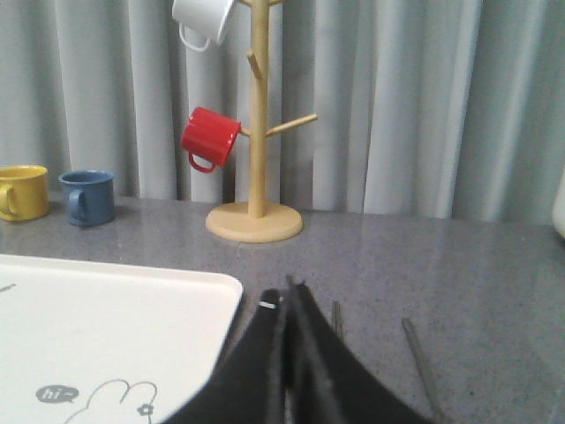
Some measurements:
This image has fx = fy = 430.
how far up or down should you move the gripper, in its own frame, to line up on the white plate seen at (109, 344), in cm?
Down by 18 cm.
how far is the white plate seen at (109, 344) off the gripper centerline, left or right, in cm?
Left by 16 cm.
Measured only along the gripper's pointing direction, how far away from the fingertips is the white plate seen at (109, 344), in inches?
Around 9 in.
